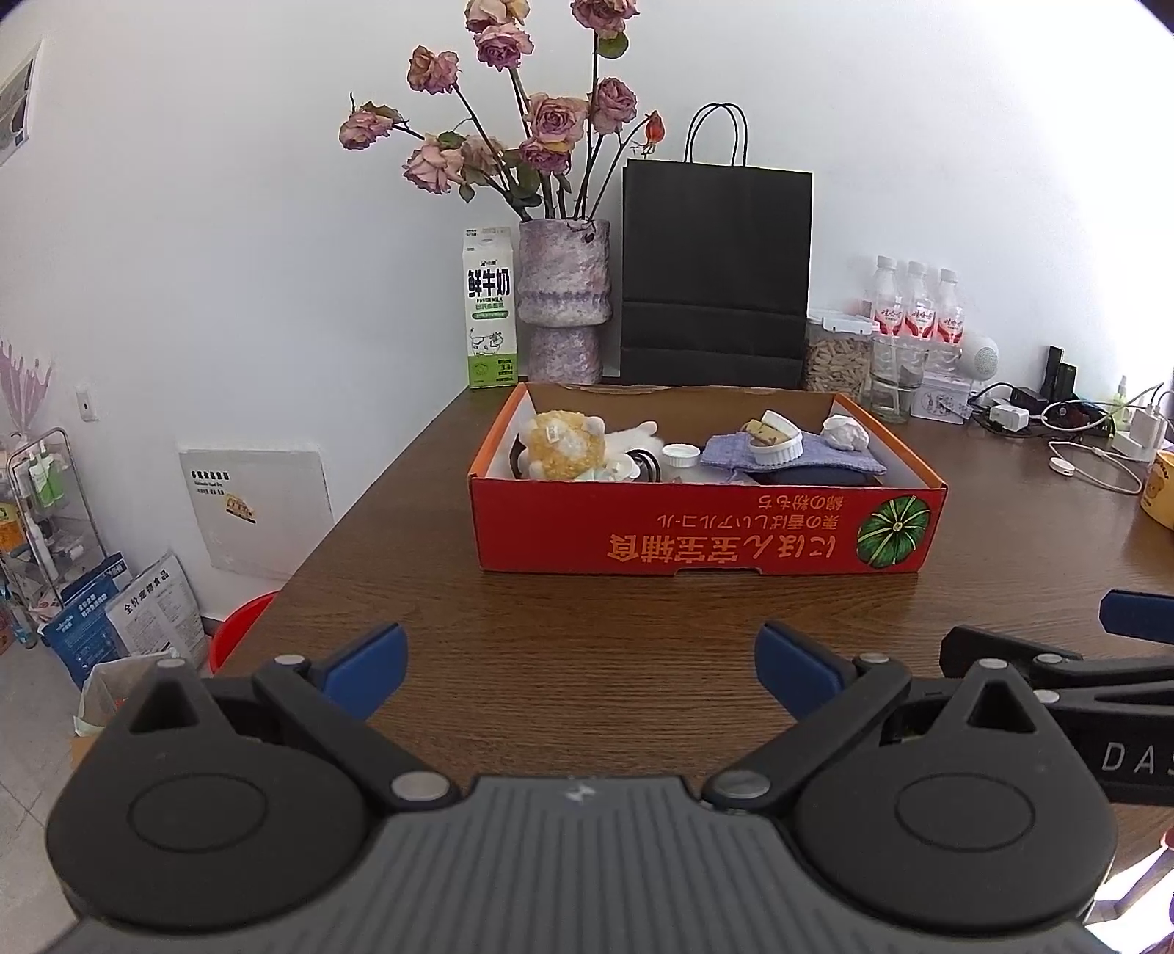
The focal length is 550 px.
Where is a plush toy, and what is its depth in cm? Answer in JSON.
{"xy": [564, 442], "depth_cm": 37.2}
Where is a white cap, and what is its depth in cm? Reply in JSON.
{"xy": [679, 455], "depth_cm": 42.2}
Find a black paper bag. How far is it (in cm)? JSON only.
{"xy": [715, 240], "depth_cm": 66.6}
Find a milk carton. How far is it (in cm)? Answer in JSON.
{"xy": [491, 336], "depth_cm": 76.3}
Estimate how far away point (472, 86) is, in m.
0.68
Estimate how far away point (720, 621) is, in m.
0.32
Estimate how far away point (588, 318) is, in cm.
72.2
